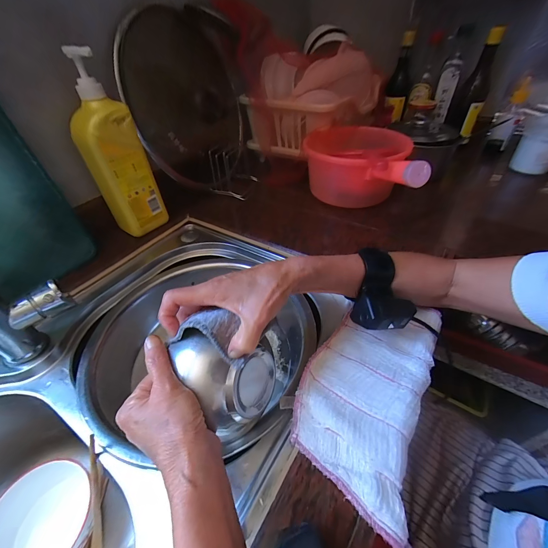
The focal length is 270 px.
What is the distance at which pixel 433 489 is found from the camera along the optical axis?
0.408 meters

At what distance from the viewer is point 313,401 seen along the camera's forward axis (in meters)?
0.279

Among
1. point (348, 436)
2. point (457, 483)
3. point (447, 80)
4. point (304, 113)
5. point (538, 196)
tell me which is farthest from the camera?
point (538, 196)

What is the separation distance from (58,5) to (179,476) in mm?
633

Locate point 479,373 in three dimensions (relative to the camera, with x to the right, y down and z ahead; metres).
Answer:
(0.516, 0.249, 0.665)

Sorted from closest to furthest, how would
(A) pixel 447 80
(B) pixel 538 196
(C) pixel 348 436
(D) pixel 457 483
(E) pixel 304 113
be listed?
(C) pixel 348 436, (D) pixel 457 483, (E) pixel 304 113, (A) pixel 447 80, (B) pixel 538 196

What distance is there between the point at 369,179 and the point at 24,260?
582mm

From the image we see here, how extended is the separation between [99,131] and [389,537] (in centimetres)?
57.8

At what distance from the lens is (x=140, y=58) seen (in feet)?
1.667

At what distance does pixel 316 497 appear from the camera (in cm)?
22.3

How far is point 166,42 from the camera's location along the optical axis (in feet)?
1.720

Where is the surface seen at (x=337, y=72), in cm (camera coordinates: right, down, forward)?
(15.9, -50.1, 65.9)

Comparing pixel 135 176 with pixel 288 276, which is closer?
pixel 288 276

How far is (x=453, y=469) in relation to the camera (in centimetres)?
40.7

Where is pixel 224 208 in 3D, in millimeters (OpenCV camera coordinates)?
(-110, -146, 588)

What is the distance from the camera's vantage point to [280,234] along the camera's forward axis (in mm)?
512

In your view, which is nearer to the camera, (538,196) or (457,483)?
(457,483)

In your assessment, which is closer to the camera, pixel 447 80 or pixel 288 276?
pixel 288 276

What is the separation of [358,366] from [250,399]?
0.131 m

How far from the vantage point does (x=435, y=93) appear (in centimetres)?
70.6

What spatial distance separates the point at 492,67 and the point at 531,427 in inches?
38.68

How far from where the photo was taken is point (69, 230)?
441mm

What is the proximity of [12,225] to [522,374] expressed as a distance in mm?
1050
